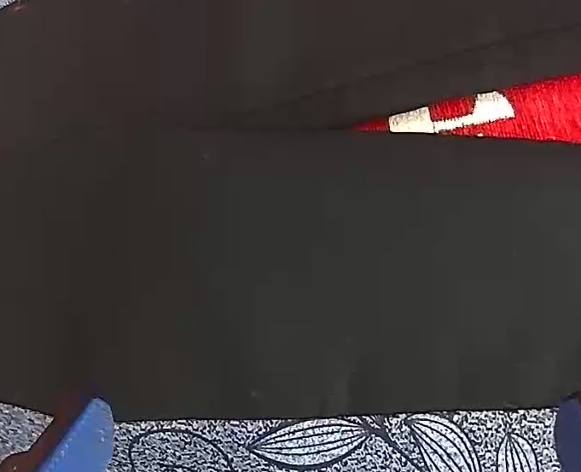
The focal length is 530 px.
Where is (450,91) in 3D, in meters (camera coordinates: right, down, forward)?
(0.074, -0.069, 0.235)

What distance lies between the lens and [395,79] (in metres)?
0.241

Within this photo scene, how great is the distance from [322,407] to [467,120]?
14.5 cm

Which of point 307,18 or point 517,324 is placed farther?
point 307,18

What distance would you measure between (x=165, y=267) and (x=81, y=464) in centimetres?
13.8

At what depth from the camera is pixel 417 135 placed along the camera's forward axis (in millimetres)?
217

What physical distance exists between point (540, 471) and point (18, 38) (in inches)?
15.69

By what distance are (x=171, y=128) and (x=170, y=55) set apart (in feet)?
0.163

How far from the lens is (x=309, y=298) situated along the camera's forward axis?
0.215 meters

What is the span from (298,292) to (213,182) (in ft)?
0.206

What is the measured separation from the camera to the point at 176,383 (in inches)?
8.70

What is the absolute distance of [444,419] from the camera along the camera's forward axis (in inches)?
7.79

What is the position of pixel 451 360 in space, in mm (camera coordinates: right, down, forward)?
(64, 50, 202)

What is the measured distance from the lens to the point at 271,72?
0.255m

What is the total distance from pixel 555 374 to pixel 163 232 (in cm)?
18.1

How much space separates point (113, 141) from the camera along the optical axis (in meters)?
0.258

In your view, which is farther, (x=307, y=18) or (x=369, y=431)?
(x=307, y=18)

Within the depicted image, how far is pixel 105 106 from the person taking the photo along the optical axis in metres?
0.274

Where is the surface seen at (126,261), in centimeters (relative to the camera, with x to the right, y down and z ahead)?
(-7.6, 1.2, 23.6)

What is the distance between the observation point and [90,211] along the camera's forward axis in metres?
0.248
